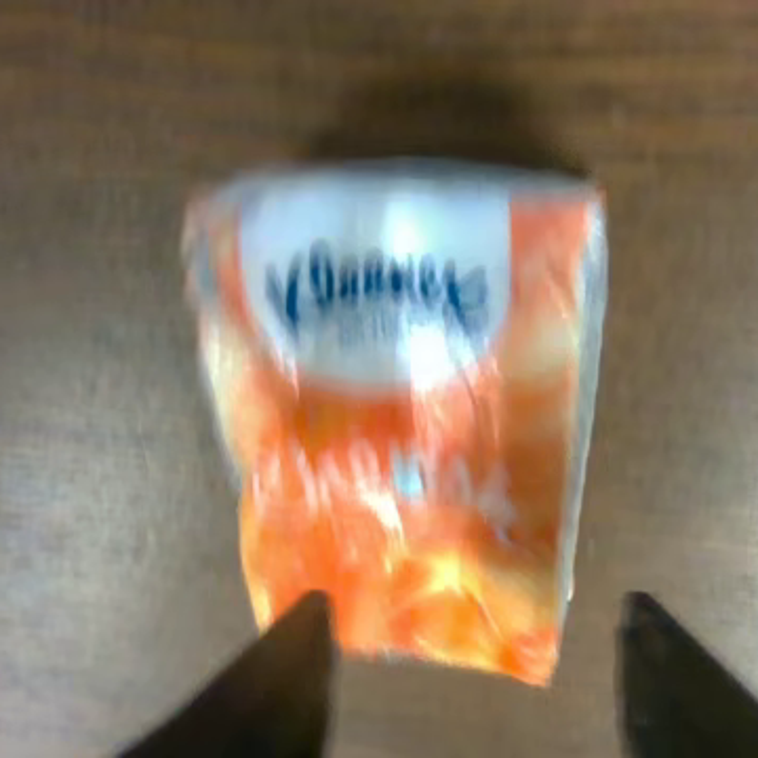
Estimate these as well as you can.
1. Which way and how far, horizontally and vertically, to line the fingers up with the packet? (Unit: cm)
1 cm left, then 5 cm up
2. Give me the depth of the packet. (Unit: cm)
approximately 8 cm
